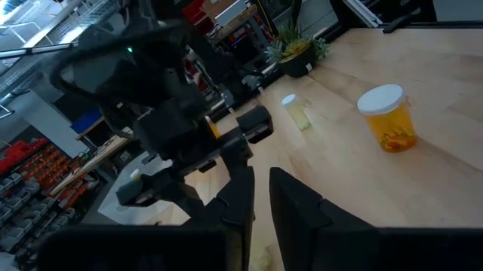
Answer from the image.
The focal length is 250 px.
How far would my fingertips travel in a straight line to get to the white cap located at (379, 101)?
Answer: About 20.5 centimetres straight-line.
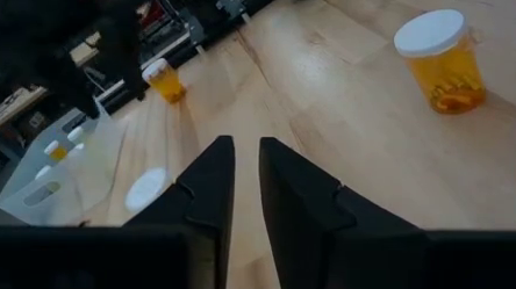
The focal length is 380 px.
How far would my fingertips travel in a straight line to get to the wide white cap located at (144, 190)?
Answer: About 37.7 centimetres straight-line.
